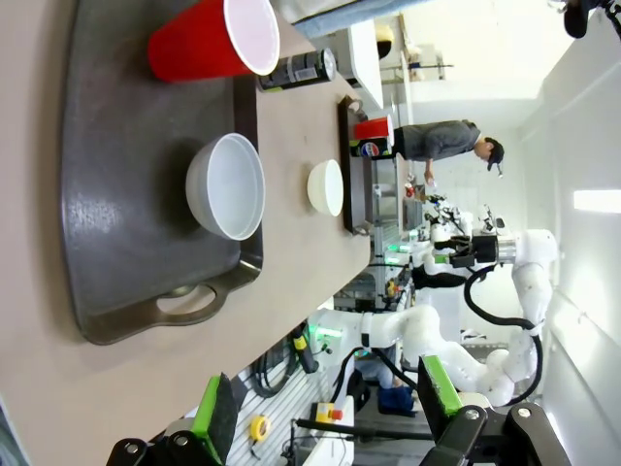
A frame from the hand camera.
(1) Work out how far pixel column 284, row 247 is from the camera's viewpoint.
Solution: 0.59 meters.
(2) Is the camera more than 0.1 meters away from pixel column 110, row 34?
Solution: Yes.
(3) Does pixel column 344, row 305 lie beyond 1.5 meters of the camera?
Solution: Yes.
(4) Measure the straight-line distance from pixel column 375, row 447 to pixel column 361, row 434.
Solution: 2.42 meters.
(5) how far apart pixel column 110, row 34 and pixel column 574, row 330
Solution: 3.72 meters.
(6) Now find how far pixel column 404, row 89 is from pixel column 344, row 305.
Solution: 2.51 meters.
